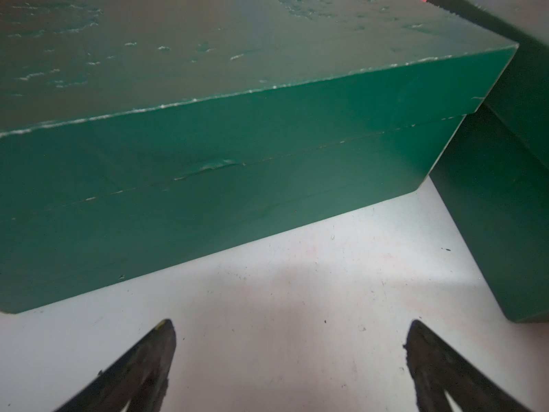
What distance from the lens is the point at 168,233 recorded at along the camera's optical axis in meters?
0.151

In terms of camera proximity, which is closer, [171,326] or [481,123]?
[171,326]

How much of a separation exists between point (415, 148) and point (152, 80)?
16.6 cm

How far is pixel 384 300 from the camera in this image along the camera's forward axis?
0.158 metres

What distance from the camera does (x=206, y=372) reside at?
141mm

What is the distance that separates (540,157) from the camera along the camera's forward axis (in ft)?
0.402

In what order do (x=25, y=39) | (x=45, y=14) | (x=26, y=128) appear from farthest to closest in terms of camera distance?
(x=45, y=14) → (x=25, y=39) → (x=26, y=128)

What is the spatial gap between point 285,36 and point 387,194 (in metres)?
0.142

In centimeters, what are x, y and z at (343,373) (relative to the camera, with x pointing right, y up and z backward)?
(4.2, -9.3, -13.6)

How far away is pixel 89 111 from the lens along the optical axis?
0.093 metres

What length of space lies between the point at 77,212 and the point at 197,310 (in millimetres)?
89

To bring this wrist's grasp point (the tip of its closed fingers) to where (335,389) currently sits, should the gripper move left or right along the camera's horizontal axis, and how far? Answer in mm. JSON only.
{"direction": "right", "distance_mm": 30}

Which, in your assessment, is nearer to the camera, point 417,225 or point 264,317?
point 264,317

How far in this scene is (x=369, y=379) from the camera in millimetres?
134

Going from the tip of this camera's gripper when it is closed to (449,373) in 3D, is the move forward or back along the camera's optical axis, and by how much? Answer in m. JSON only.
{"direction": "back", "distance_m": 0.028}

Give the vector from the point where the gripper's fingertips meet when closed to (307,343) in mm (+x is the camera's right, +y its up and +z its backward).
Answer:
(16, -32, -50)

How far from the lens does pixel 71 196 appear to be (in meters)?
0.111

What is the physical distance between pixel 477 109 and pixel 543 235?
82mm

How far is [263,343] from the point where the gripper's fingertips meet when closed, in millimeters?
62

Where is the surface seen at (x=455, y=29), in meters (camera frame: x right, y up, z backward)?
(0.110, 0.101, -0.133)

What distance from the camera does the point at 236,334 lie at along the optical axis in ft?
0.497

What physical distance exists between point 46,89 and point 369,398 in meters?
0.213

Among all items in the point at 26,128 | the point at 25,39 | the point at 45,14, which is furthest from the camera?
the point at 45,14

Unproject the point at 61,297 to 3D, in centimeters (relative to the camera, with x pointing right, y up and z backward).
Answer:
(-14.6, -5.9, -16.7)

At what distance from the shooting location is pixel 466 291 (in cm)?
15.9

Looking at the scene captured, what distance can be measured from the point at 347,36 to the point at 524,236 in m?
0.158

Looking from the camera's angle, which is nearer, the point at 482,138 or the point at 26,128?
the point at 26,128
